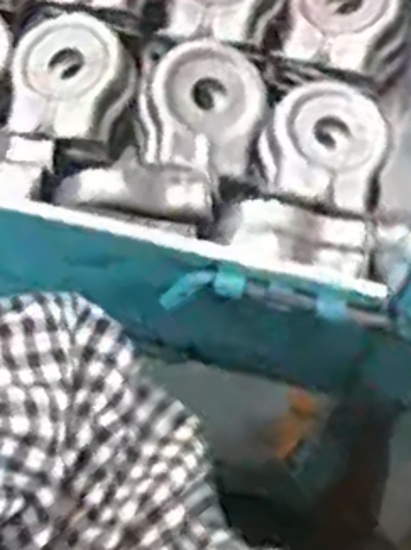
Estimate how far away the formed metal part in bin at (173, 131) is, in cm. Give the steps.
Opposite edges: (233, 46), (115, 211)
Physical size ≈ 17.0 cm
Size in pixels = √((233 - 115)² + (211 - 46)²) = 203 px
Focal length ≈ 1020 px
Depth = focal length · physical size / size in pixels = 1020 · 17.0 / 203 = 85.4 cm
